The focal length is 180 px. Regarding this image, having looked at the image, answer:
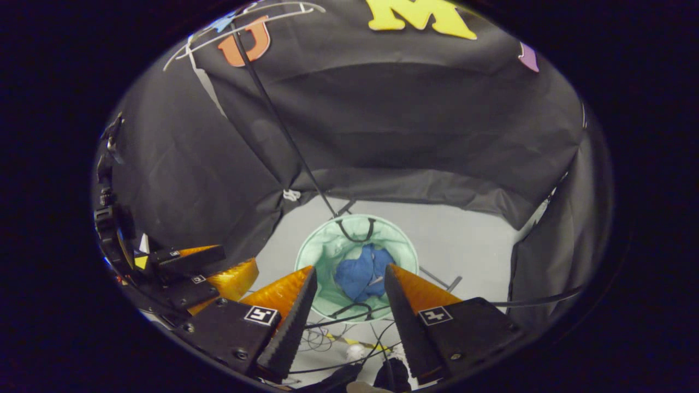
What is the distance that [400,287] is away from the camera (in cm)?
10.7

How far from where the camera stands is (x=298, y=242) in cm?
94.1

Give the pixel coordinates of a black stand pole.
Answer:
(283, 126)

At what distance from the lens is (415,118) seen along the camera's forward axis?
0.541m

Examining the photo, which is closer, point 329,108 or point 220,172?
point 329,108

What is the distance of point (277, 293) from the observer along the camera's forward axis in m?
0.096

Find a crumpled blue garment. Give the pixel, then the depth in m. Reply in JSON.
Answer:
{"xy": [365, 274], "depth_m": 0.555}

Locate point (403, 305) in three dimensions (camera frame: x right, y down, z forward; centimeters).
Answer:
(3.4, 7.6, 9.0)

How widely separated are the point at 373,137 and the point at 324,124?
219mm

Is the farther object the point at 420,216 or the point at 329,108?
the point at 420,216

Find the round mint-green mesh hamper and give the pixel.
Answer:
[320, 254]

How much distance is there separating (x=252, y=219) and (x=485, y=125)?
1405 millimetres

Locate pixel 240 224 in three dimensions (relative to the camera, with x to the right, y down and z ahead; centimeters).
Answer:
(-75.2, 18.0, 101.7)

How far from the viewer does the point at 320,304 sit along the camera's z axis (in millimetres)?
346

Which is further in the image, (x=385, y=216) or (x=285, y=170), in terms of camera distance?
(x=285, y=170)

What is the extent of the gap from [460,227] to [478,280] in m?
0.293

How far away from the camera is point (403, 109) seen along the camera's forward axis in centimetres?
52.2

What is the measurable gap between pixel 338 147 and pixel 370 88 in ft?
1.171

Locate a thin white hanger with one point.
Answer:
(240,16)

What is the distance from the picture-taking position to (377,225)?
42.8 cm

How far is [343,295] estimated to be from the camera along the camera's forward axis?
0.499 meters
